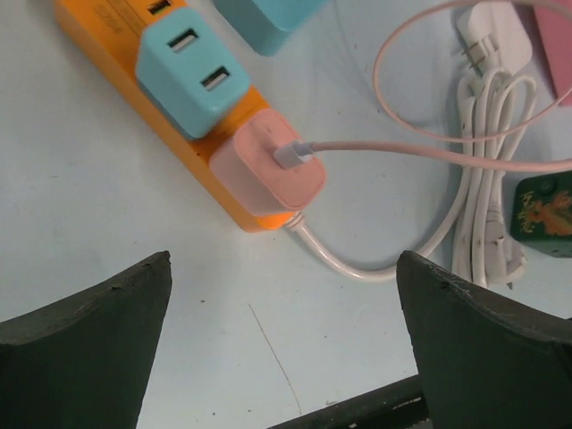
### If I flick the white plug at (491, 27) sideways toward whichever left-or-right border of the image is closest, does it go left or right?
Right

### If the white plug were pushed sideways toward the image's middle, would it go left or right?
Left

